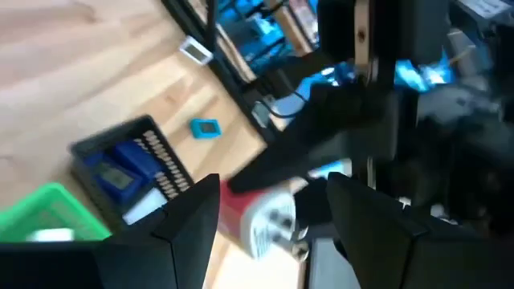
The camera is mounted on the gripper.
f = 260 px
Prompt: Say someone nudges the green tray at column 49, row 209 straight toward the middle of the picture. Would it slide left or right?
Response: Right.

Prompt: In the camera image, which side of the small charger block at column 206, row 129, right or left, is the one farther from the gripper?
Response: Left.

